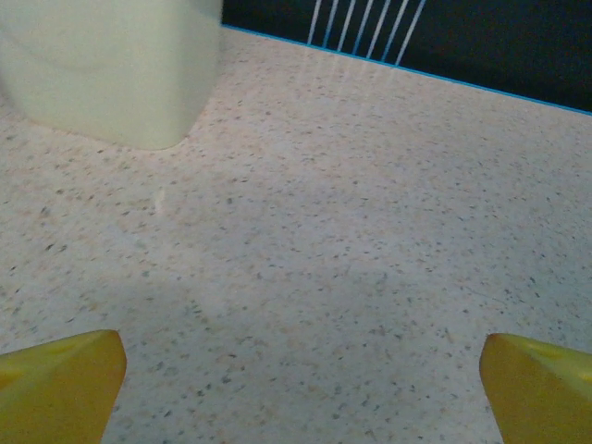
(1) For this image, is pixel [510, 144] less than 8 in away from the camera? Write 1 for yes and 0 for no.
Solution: 0
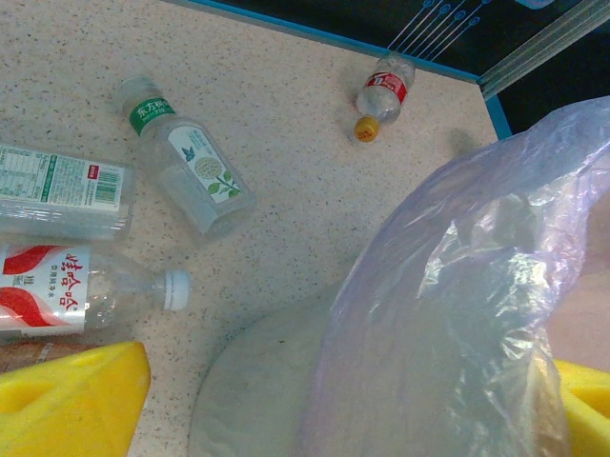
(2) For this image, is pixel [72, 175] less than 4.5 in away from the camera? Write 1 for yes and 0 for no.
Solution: 0
